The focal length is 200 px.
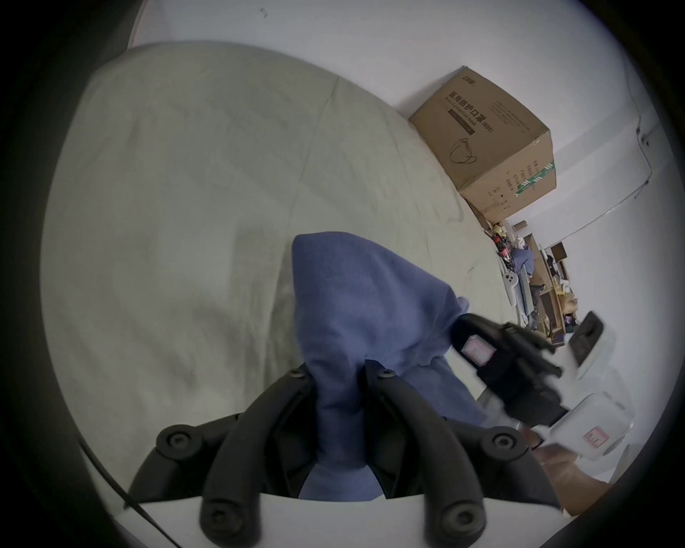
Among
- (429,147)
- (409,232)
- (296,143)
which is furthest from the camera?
(429,147)

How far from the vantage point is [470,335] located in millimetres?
138

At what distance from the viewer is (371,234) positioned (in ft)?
0.812

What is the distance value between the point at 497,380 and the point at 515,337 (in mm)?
36

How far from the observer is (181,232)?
0.125 meters

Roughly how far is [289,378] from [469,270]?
0.458 meters

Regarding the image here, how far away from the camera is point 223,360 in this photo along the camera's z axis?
4.50 inches

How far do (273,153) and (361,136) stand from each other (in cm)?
25.0

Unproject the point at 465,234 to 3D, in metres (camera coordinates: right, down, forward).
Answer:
(0.344, -0.113, 0.494)

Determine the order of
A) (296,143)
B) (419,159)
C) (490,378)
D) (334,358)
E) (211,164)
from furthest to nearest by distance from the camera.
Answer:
1. (419,159)
2. (296,143)
3. (211,164)
4. (490,378)
5. (334,358)

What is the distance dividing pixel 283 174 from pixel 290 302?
0.145 metres

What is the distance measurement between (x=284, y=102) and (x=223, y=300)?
36.2 cm

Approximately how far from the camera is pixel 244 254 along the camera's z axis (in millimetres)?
151

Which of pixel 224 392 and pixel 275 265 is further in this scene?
pixel 275 265

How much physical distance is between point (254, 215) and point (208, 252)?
0.181 feet

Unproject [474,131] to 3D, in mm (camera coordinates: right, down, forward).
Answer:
(561, -614, 598)

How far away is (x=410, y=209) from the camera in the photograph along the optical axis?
13.42 inches

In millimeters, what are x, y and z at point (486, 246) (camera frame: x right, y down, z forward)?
(525, -104, 617)

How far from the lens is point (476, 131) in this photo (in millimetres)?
592

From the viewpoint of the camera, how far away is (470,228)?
22.01 inches

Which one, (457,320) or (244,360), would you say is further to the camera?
(457,320)

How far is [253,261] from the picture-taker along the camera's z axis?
15.4 centimetres

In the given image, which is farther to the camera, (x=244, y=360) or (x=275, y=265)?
(x=275, y=265)
